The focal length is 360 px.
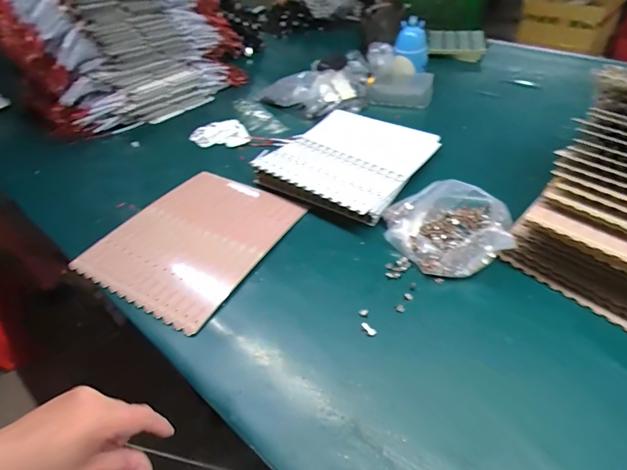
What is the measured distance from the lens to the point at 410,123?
836 millimetres

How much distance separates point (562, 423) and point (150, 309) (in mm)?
479

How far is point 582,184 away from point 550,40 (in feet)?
6.69

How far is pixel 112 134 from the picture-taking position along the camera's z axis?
83.9 centimetres

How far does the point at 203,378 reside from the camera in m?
0.40

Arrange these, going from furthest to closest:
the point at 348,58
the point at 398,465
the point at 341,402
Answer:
the point at 348,58, the point at 341,402, the point at 398,465

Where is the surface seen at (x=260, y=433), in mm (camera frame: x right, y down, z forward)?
(-53, 200, 368)

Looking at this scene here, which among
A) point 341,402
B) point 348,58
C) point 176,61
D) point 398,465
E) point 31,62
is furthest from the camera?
point 348,58

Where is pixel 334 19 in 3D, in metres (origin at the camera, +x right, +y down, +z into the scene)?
(0.073, -0.748, 1.264)

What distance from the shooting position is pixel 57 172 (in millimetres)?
896

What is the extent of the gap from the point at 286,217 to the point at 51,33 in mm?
619

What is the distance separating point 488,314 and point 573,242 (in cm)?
13.0

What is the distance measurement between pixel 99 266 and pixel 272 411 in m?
0.32

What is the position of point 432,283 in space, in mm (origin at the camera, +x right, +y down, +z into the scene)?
(162, 66, 495)

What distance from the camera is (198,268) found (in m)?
0.51

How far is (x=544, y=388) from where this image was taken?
38.7 centimetres

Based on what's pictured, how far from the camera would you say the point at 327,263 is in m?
0.53

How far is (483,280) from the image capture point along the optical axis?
0.49m

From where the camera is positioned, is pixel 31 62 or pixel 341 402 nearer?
pixel 341 402

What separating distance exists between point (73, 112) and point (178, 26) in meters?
0.33

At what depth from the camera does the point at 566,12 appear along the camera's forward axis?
1980mm

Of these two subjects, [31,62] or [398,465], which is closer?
[398,465]

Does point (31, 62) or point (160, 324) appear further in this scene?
point (31, 62)
